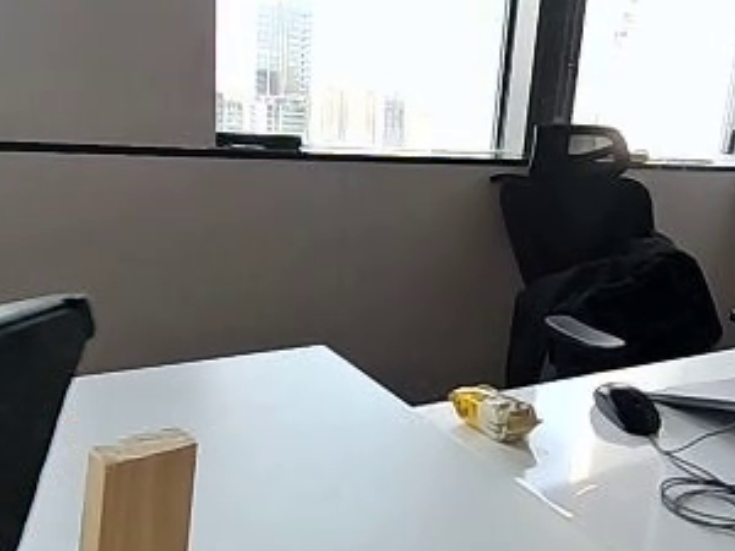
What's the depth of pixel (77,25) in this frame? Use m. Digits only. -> 1.453
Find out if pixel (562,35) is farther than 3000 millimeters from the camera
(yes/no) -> no
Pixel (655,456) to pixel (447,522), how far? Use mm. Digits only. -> 281
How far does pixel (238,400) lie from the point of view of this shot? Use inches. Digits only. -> 35.2
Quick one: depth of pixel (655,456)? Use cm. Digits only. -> 78.9
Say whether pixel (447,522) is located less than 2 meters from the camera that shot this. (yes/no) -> yes
